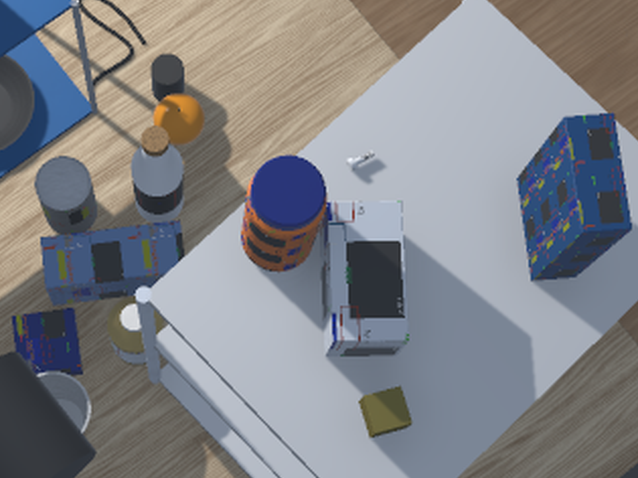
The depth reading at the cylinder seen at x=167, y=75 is 167 cm.
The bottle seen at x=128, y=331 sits 153 cm from the camera.
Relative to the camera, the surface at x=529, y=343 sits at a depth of 123 cm.
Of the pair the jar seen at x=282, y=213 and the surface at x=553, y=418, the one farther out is the surface at x=553, y=418.
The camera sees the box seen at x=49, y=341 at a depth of 161 cm.
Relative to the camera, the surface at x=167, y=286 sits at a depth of 121 cm.
